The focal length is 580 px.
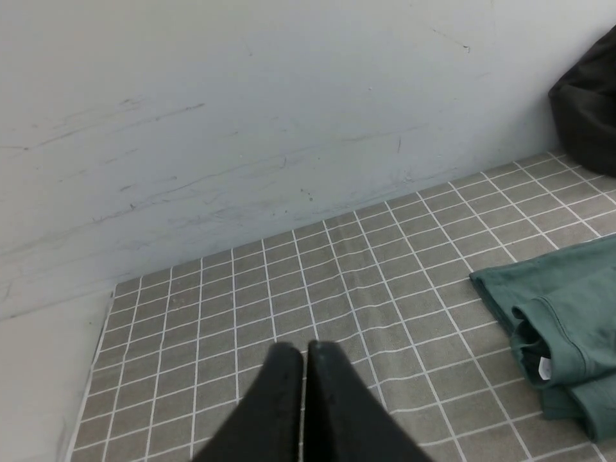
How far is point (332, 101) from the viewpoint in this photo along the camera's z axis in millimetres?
778

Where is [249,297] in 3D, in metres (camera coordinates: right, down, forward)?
(-0.076, 0.086, 0.746)

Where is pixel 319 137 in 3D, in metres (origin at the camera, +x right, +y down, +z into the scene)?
(0.016, -0.130, 0.806)

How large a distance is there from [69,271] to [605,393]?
2.379 feet

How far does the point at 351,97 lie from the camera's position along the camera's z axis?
0.780 metres

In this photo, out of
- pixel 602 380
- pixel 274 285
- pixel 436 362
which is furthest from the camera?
pixel 274 285

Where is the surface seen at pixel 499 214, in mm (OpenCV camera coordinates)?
(242, -21, 744)

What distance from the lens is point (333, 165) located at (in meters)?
0.831

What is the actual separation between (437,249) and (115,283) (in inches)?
19.17

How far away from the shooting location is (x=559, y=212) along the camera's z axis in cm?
71.0

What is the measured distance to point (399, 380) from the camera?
1.833 feet

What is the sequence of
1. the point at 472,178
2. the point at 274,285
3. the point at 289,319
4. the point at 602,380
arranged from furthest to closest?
the point at 472,178
the point at 274,285
the point at 289,319
the point at 602,380

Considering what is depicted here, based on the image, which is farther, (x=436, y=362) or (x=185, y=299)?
(x=185, y=299)

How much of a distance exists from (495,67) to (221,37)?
0.363 metres

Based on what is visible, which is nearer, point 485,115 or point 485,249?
point 485,249

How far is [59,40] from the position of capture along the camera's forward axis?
2.251 feet

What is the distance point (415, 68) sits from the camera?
0.769 meters

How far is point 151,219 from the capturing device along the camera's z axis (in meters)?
0.840

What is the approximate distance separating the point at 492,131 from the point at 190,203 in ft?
1.455

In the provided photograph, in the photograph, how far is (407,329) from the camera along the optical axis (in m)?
0.614

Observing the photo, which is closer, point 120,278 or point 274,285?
point 274,285

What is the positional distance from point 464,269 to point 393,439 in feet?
2.015

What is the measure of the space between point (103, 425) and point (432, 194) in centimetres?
52.0
